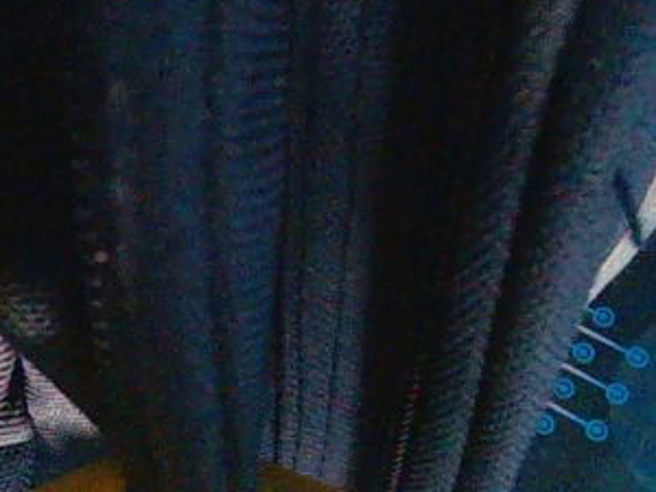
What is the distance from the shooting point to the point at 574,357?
823 mm

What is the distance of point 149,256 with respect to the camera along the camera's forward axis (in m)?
0.067

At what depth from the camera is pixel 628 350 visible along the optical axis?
0.815 m

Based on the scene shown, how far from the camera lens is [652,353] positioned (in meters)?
0.811

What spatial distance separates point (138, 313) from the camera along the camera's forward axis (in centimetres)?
6.8

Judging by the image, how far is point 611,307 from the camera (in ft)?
2.713

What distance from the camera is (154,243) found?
67 mm

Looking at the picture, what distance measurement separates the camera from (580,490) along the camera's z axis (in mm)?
797
